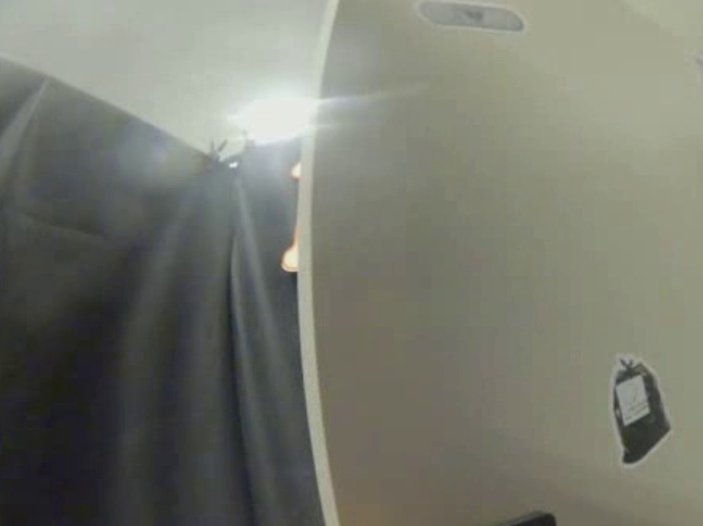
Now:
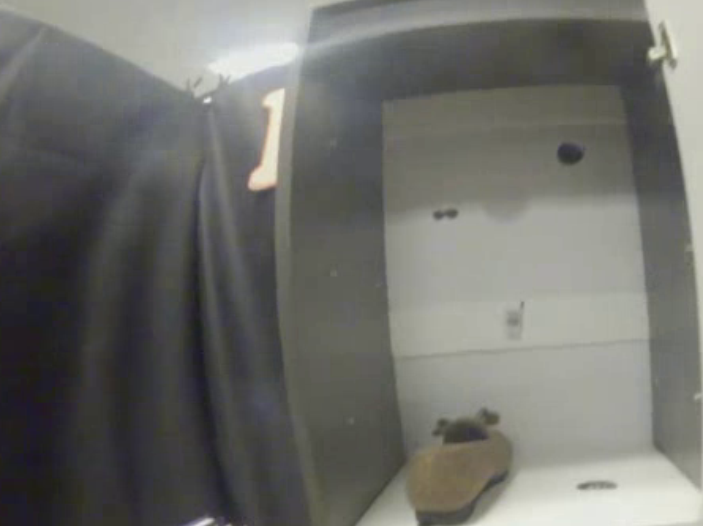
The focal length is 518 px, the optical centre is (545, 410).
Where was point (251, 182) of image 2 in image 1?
[285, 262]
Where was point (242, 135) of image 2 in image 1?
[273, 206]
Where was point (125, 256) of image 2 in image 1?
[157, 343]
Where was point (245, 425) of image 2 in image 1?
[291, 517]
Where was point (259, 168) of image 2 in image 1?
[292, 246]
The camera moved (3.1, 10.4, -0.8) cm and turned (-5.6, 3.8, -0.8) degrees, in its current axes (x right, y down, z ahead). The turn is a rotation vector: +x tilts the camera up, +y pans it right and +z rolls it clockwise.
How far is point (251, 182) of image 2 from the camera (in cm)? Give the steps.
Same point in image 1: (285, 262)
Lens distortion: too large to triangulate
Estimated depth ≈ 85.4 cm
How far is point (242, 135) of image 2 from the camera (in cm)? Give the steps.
Same point in image 1: (273, 206)
Lens distortion: too large to triangulate
Estimated depth ≈ 84.3 cm
